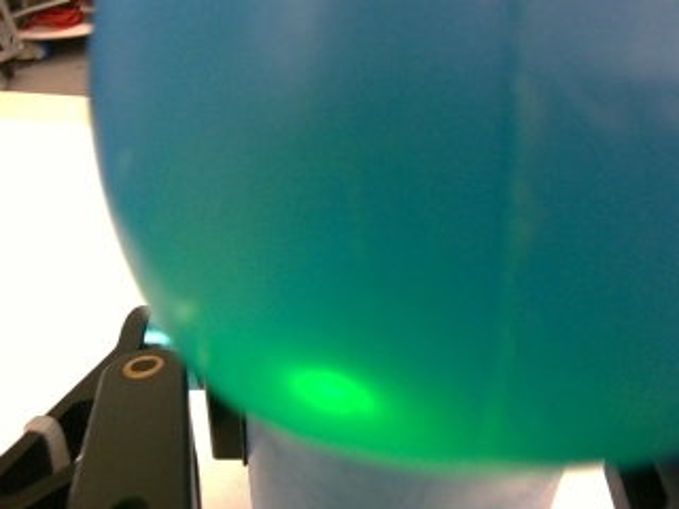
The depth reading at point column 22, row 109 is 40.4 centimeters.
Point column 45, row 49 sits 240.9 centimeters from the camera.
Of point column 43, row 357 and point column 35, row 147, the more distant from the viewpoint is point column 35, row 147.
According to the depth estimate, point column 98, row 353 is 19.6 centimeters from the camera.
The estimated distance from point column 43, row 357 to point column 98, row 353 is 2.3 centimeters.
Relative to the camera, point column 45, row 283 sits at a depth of 22.6 centimeters.
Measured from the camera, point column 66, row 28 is 227.1 centimeters away.
